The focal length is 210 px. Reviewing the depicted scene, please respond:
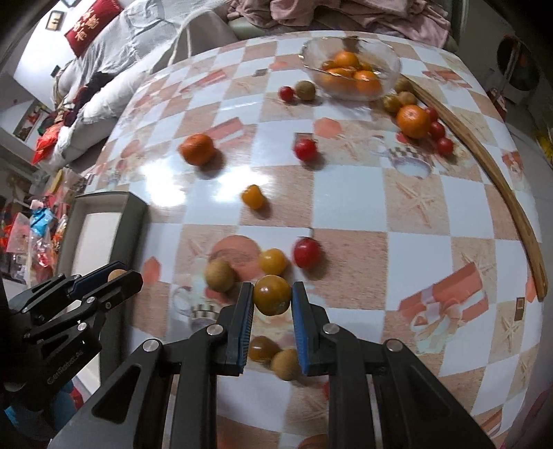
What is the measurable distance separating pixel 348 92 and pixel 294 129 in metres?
0.080

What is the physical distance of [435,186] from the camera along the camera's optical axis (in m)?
0.155

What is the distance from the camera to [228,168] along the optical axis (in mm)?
218

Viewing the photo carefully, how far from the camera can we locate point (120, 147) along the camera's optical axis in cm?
31.4

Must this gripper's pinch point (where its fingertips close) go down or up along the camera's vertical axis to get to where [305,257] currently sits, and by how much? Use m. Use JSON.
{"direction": "up", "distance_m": 0.021}

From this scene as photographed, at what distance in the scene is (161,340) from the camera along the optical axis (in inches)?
7.23

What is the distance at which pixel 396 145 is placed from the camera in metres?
0.176

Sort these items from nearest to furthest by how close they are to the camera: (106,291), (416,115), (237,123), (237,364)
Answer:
(237,364)
(106,291)
(416,115)
(237,123)

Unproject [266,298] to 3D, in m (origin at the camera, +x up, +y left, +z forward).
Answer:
(-0.034, 0.002, 0.111)

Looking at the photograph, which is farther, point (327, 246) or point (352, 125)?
point (352, 125)

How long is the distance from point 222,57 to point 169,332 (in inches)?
18.98

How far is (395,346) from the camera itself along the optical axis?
6.0cm

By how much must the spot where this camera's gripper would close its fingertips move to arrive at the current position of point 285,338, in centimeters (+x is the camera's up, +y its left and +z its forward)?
(-4.6, -1.0, 2.8)

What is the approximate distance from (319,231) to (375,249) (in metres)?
0.050

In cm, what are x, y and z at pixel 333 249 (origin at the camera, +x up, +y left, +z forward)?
(-1.1, -5.1, 16.7)

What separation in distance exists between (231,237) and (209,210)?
0.040 metres

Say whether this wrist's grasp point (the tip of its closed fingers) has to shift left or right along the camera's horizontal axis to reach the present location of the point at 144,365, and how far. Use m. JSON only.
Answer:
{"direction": "left", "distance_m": 0.042}

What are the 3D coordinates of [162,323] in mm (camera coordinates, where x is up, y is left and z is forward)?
(-92, 113, 188)

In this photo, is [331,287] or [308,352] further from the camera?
[331,287]

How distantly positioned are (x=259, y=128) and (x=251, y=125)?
0.013 meters

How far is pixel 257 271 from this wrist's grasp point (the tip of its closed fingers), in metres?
0.051

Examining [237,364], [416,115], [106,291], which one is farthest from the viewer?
[416,115]

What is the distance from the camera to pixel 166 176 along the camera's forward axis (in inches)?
9.54

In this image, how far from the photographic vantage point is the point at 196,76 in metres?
0.315

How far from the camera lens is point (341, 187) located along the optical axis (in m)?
0.180

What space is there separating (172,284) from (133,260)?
0.075m

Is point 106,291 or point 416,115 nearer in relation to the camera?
point 106,291
